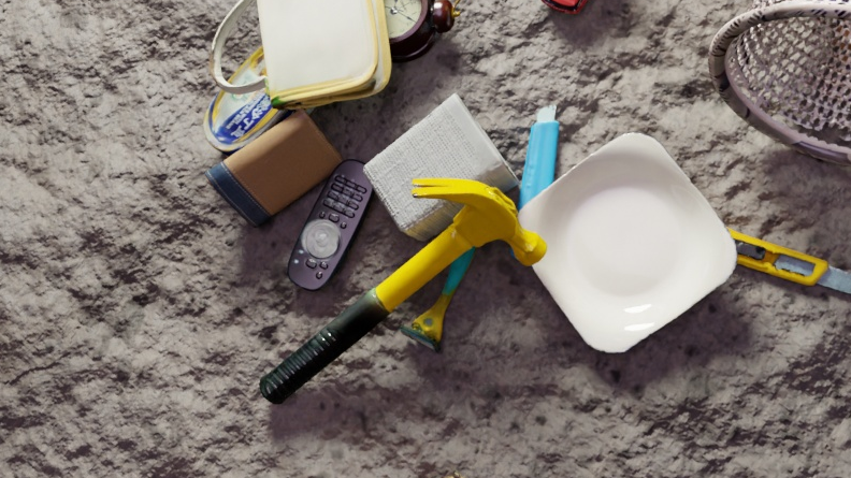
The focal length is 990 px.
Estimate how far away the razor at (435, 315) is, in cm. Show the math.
Edge pixels: (474, 249), (406, 335)
True span parallel to the image plane ≈ 10.4 cm
Apparent span = √((474 - 406)² + (335 - 249)²) = 110 px
Distance = focal length · true span / apparent span = 990 · 10.4 / 110 = 93.6 cm
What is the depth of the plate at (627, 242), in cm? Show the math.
Edge pixels: (570, 169), (678, 316)
True span parallel to the image plane ≈ 16.7 cm
Apparent span = √((678 - 570)² + (316 - 169)²) = 182 px
Distance = focal length · true span / apparent span = 990 · 16.7 / 182 = 90.8 cm
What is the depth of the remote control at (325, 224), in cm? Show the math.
Edge pixels: (363, 162), (301, 287)
True span parallel to the image plane ≈ 13.7 cm
Apparent span = √((363 - 301)² + (287 - 162)²) = 140 px
Distance = focal length · true span / apparent span = 990 · 13.7 / 140 = 96.9 cm
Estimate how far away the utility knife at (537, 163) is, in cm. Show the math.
Edge pixels: (546, 106), (529, 202)
True span parallel to the image plane ≈ 9.4 cm
Apparent span = √((546 - 529)² + (202 - 106)²) = 97 px
Distance = focal length · true span / apparent span = 990 · 9.4 / 97 = 95.9 cm
